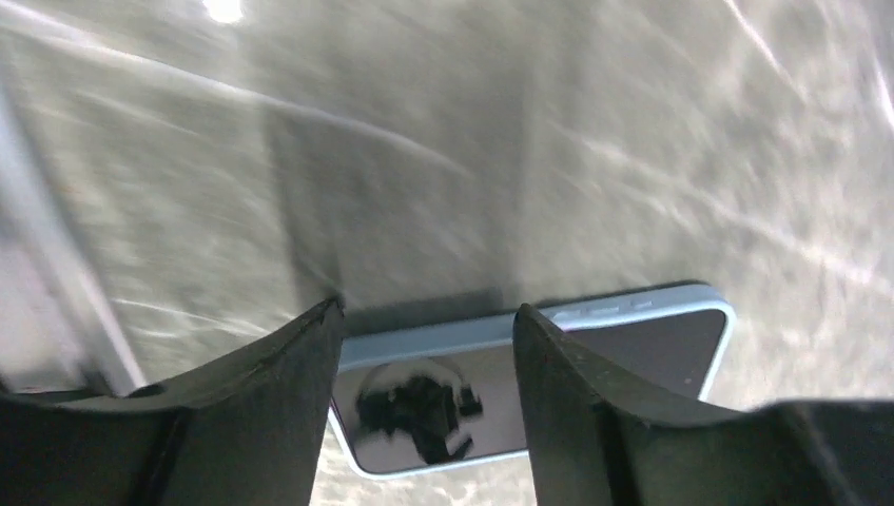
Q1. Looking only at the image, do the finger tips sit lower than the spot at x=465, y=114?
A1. Yes.

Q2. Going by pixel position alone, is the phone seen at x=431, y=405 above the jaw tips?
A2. No.

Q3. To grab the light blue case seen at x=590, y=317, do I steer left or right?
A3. Right.

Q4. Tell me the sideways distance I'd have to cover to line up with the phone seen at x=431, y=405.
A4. Right by 1 mm.

